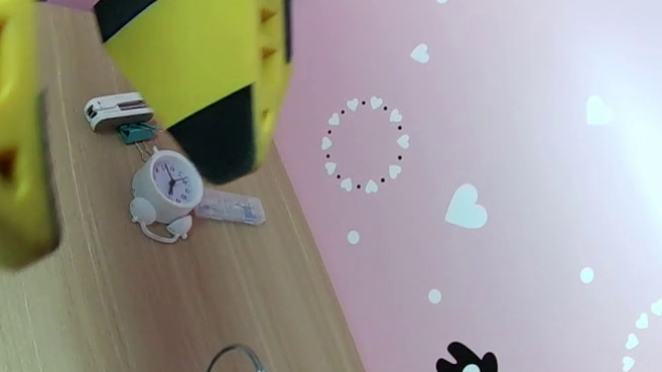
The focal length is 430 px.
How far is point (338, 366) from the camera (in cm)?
65.3
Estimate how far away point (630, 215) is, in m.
0.432
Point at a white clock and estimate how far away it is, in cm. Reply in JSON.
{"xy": [167, 187], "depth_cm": 52.3}
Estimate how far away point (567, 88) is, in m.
0.488
